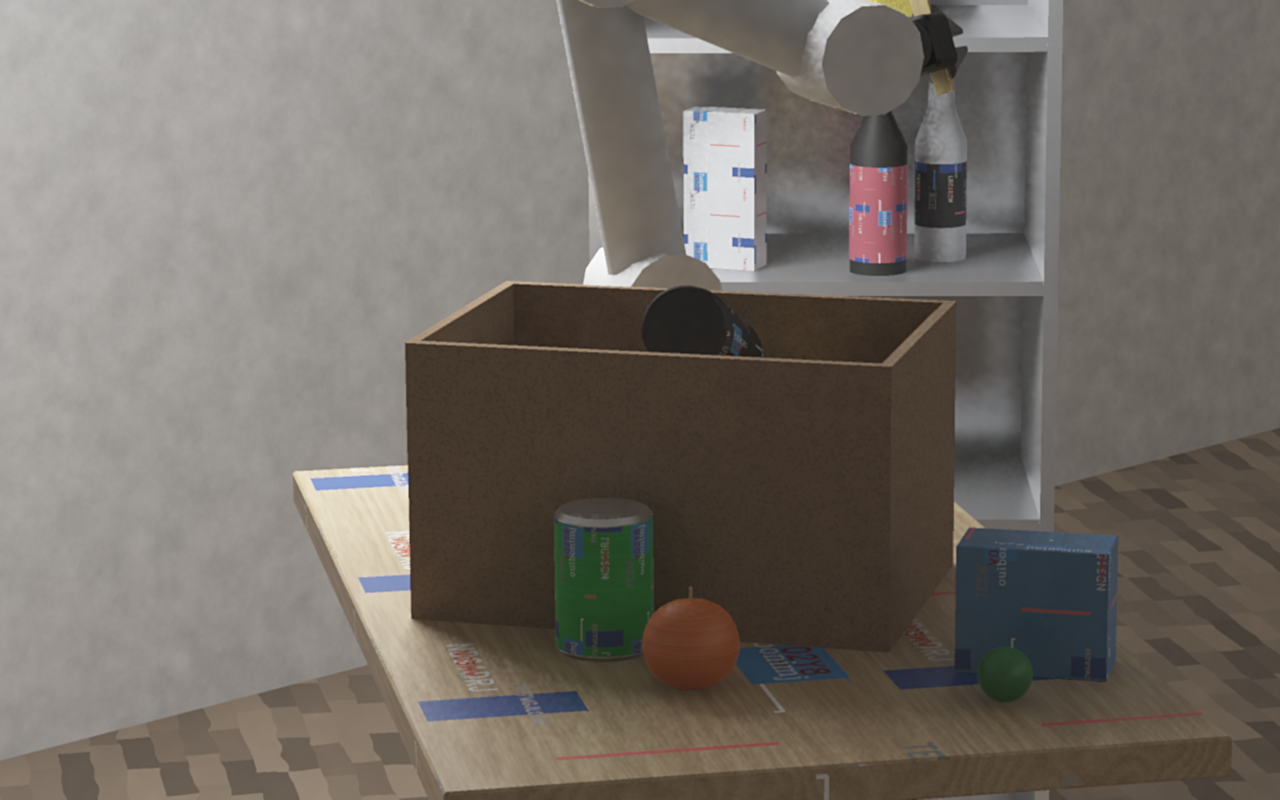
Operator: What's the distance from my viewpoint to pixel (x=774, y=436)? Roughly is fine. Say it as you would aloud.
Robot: two hundred seventy-six centimetres
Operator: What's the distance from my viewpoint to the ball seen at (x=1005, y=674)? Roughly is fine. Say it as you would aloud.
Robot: two hundred sixty-three centimetres
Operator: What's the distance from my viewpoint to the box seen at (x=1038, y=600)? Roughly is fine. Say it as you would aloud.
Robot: two hundred sixty-nine centimetres
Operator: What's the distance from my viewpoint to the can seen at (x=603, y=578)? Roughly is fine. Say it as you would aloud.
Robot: two hundred seventy-four centimetres
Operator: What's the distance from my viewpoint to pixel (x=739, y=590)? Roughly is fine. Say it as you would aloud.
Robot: two hundred eighty centimetres
